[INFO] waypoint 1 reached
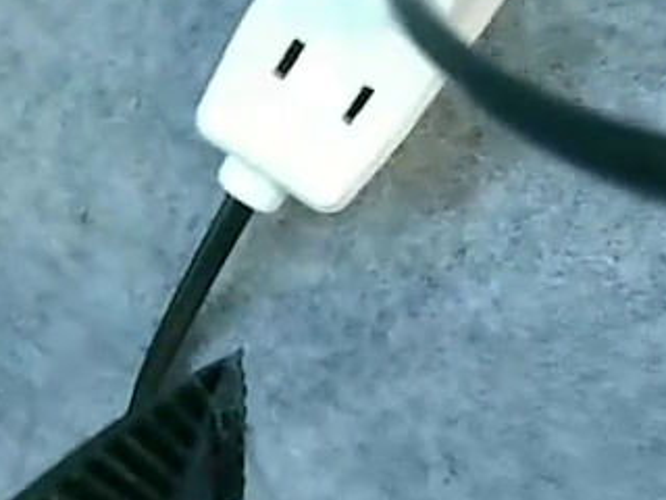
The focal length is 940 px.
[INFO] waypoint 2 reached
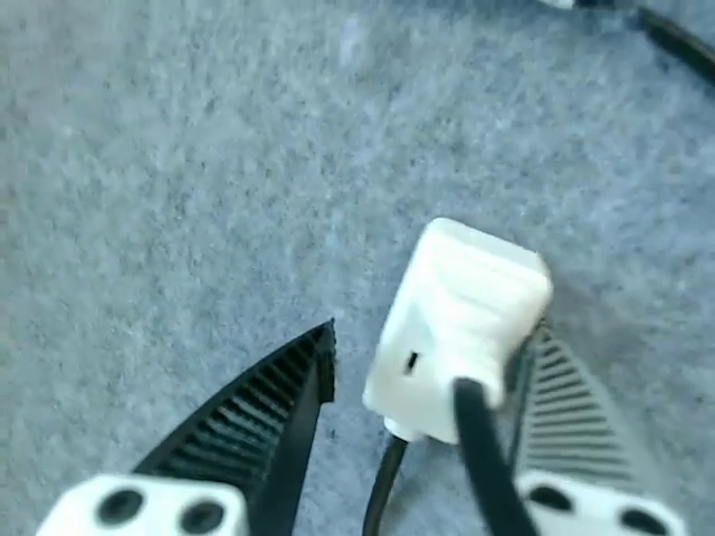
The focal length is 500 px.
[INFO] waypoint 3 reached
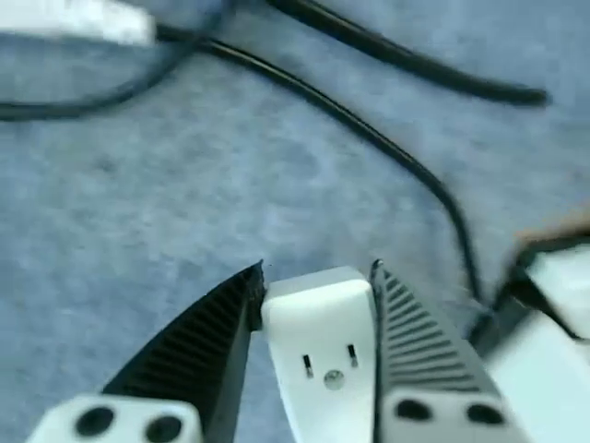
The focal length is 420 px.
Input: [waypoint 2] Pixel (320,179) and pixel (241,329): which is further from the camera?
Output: Pixel (241,329)
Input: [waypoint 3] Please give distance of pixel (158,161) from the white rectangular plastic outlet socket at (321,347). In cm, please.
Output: 7.4 centimeters
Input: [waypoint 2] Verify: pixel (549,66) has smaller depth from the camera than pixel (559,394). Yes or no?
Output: No
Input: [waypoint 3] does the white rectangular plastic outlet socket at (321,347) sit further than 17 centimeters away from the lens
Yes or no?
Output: No
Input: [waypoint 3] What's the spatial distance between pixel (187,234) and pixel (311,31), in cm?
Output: 7.4 centimeters
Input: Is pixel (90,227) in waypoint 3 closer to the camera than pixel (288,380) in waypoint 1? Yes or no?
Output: Yes
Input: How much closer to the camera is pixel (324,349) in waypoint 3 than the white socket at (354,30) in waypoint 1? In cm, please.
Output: 2.7 centimeters
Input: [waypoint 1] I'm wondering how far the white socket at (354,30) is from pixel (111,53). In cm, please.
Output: 5.3 centimeters
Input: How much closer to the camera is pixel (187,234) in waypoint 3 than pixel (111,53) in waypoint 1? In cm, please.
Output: 3.4 centimeters
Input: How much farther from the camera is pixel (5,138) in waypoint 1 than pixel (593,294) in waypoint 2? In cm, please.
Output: 5.4 centimeters
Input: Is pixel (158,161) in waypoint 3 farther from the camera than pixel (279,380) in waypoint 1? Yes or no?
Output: No
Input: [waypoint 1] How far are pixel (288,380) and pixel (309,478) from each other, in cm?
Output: 2.3 centimeters
